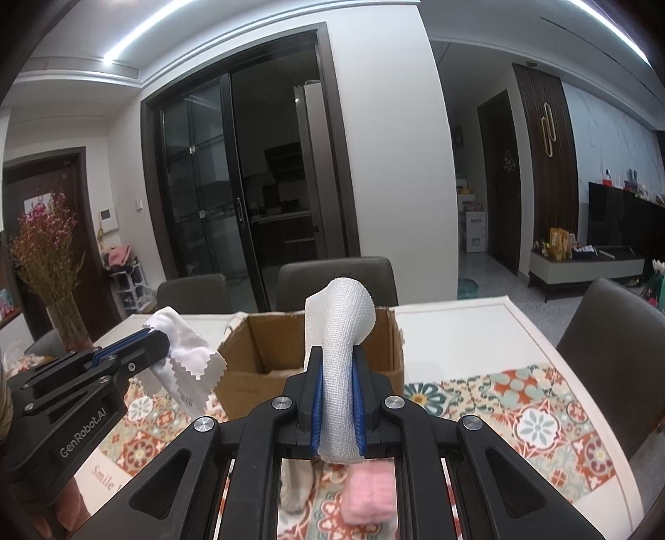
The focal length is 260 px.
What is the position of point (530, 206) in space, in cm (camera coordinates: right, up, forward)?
(192.1, 78.7, 190.7)

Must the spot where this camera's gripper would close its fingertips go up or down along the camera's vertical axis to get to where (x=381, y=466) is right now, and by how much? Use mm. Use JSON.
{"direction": "down", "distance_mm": 168}

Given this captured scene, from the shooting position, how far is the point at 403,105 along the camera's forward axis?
1.126m

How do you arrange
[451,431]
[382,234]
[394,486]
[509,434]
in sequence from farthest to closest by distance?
[382,234] > [509,434] > [394,486] > [451,431]

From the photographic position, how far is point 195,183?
1565mm

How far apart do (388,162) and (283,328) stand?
1209 millimetres

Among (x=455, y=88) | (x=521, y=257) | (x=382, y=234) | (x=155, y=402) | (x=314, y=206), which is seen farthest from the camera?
(x=455, y=88)

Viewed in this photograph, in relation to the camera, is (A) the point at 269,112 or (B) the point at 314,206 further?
(A) the point at 269,112

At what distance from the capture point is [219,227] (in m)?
1.680

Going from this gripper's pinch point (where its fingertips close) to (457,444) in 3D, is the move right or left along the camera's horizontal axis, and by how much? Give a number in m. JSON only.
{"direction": "right", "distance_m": 0.034}

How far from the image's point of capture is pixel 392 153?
4.100 feet

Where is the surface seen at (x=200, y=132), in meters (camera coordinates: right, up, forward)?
(-0.976, 1.105, 1.405)

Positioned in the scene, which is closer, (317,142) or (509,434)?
(509,434)

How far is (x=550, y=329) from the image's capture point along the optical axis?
1.429 metres

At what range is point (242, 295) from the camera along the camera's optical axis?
6.203 ft

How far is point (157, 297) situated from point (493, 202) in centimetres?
358.2

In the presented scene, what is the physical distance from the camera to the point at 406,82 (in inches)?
41.85

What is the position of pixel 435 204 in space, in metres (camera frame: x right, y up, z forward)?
(0.559, 0.458, 1.321)

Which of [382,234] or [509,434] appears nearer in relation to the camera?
[509,434]

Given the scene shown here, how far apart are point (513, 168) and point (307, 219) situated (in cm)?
270.7

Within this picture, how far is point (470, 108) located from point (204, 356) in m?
4.093

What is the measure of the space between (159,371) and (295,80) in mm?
3031

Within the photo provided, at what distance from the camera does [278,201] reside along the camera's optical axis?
143.61 inches

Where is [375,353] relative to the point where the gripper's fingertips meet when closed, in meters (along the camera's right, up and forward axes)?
(0.061, -0.070, 0.265)

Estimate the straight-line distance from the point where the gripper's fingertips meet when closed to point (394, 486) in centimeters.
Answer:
19.9

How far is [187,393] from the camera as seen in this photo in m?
0.131

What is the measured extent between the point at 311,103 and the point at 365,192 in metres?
0.743
